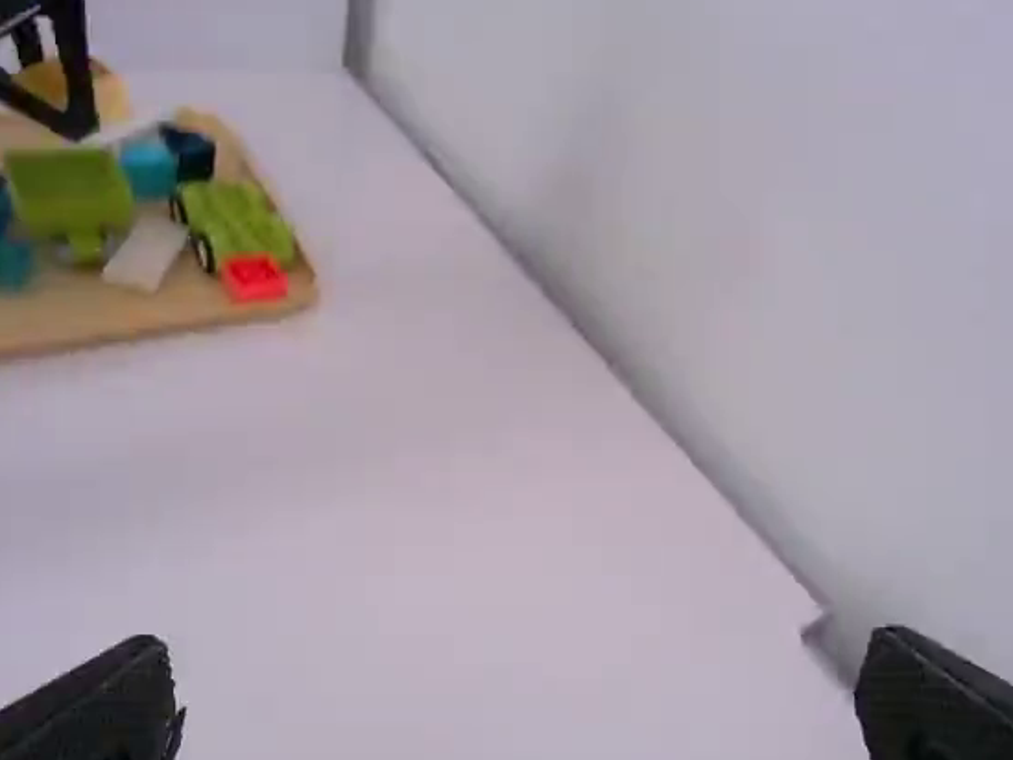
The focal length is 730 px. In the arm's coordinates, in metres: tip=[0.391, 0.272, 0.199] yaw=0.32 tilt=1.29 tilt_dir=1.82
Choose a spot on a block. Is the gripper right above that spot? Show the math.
Block: at (251, 279)
Where the gripper would land: below the picture
Error right in the picture ≈ -0.128 m
Error up in the picture ≈ 0.355 m
Picture right, in the arm's axes = (cos(yaw), sin(yaw)) = (cos(0.32), sin(0.32)) = (0.949, 0.315)
Picture up, in the arm's axes = (-sin(yaw), cos(yaw)) = (-0.315, 0.949)
Move = error right × picture right + error up × picture up = -0.128 × (0.949, 0.315) + 0.355 × (-0.315, 0.949) = (-0.233, 0.297) m
New position = tip + move = (0.391, 0.272) + (-0.233, 0.297) = (0.158, 0.569) m
Distance to move = √((-0.233)² + 0.297²) = 0.377 m
Lined up (within 0.02 m)? 0.377 ≥ 0.02, so no
